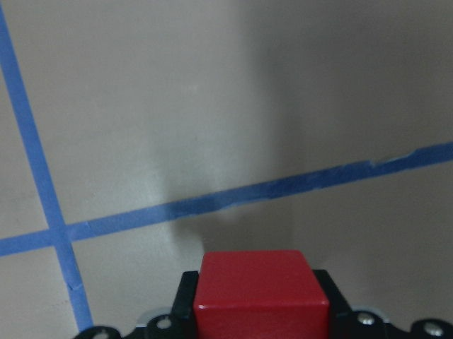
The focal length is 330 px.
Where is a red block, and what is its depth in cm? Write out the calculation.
Pixel: (262, 294)
Endpoints: (195, 294), (324, 294)
Apparent span = 324 - 195 = 129 px
Physical span: about 4.8 cm
Distance = focal length * physical span / apparent span = 330 * 4.8 / 129 = 12.3 cm
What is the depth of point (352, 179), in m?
0.190
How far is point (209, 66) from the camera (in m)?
0.188
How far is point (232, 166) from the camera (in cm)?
19.3
